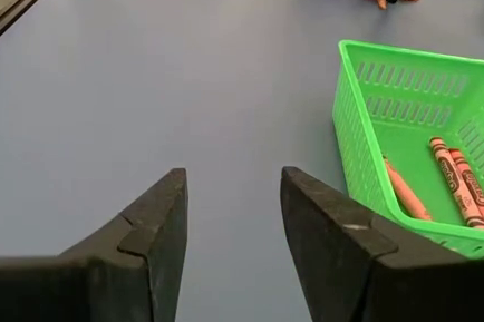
Do you need to move left to be aligned with the green tray at 447,142?
no
if the hand moves 6.5 cm straight ahead, does it still fall short of the green tray at 447,142
yes
